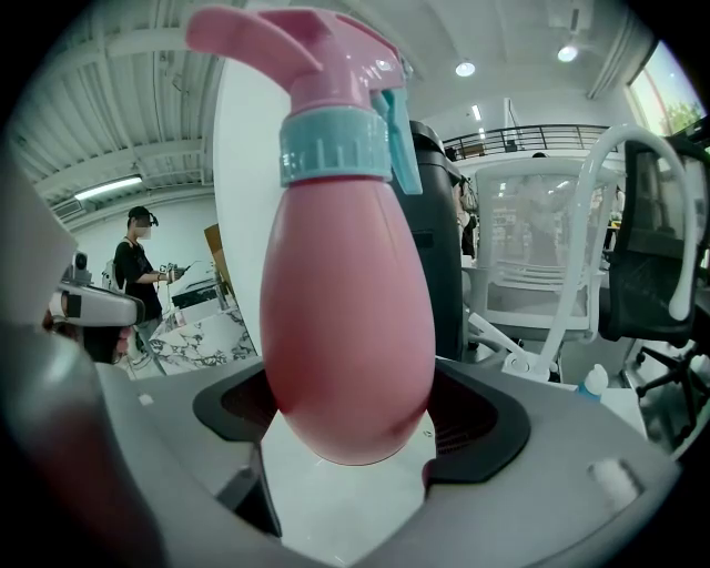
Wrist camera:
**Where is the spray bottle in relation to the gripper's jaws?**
The spray bottle is between the gripper's two dark jaws.

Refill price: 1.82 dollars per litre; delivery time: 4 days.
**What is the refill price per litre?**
1.82 dollars per litre

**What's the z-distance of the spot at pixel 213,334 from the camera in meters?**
0.610 m

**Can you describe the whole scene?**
A pink spray bottle with a light blue collar and trigger fills the middle of a fisheye view, between the dark jaws of a gripper. Behind it are a tall dark container, mesh office chairs and a curved white object on the right, while a person in a black top and cap stands on the left. The room is white, with ceiling lights and a railing along an upper level.

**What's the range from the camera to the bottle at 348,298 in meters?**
0.045 m

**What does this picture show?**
A gripper's wide-angle camera shows a pink spray bottle held between dark jaws in a bright indoor workspace.

